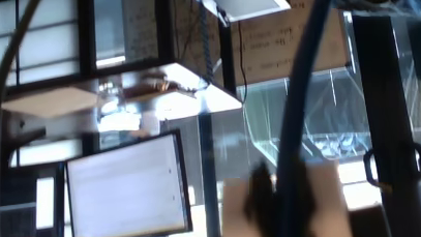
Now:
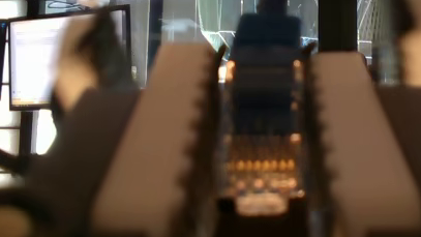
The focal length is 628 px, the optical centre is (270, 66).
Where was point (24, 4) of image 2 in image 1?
[79, 143]
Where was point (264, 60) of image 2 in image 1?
moved
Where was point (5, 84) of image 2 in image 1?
[67, 224]
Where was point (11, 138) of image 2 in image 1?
out of view
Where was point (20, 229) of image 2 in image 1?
on the gripper
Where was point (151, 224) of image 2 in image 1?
on the gripper
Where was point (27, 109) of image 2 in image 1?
out of view
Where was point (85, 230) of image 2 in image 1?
on the gripper
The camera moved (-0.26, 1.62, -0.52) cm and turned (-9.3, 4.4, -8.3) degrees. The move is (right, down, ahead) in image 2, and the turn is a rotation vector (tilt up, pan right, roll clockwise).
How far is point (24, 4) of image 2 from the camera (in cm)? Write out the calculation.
In image 1: (79, 143)
Lens distortion: small
Without the rotation = (79, 143) rotated by (9.3, -4.4, 8.3) degrees = (24, 9)
Shift in y = 9 − 4 = 5 px, too small to triangulate
Estimated depth ≈ 247.3 cm
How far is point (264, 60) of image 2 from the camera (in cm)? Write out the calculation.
In image 1: it moved, so can't triangulate
Estimated depth ≈ 11.7 cm
